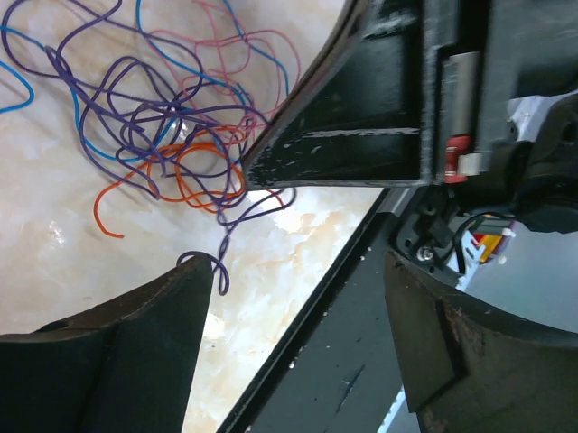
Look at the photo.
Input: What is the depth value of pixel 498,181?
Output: Around 0.271m.
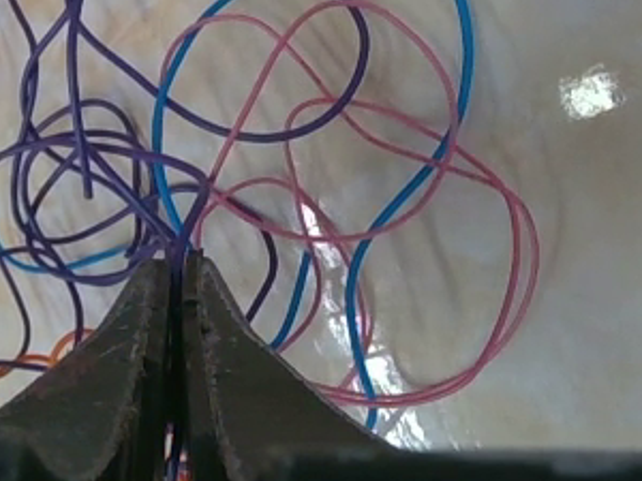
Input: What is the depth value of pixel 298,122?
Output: Around 0.191m.
